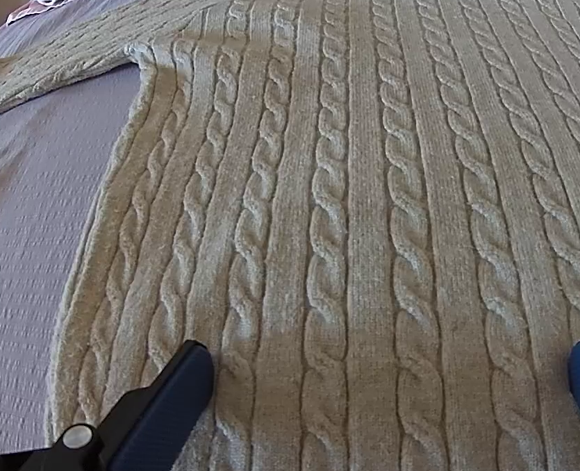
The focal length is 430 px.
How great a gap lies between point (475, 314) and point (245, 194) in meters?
0.085

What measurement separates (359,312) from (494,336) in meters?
0.038

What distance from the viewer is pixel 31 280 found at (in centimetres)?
16.6

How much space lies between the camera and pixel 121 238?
0.148 metres

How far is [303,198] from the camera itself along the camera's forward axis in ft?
0.465

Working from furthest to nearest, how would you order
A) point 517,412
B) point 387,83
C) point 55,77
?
point 55,77, point 387,83, point 517,412

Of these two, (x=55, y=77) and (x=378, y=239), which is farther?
(x=55, y=77)

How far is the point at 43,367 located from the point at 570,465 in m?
0.176

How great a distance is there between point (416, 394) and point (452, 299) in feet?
0.096

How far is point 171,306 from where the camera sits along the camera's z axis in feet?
0.422

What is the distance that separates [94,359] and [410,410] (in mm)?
97

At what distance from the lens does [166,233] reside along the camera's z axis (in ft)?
0.475

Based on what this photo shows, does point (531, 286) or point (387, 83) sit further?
point (387, 83)

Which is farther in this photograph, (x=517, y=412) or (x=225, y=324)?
(x=225, y=324)

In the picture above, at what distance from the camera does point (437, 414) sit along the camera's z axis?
9.6 cm

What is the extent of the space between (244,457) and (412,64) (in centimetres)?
16.5

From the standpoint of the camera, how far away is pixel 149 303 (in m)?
0.131

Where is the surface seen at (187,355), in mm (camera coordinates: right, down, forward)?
(-27, 30, 105)

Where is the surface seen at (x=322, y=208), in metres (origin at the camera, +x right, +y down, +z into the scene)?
(0.011, -0.009, 0.138)

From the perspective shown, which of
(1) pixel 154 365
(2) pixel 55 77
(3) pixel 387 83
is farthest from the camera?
(2) pixel 55 77

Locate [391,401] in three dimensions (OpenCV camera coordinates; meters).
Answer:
(0.024, 0.043, 0.101)

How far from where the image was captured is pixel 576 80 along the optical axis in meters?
0.151

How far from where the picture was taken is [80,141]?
213 mm
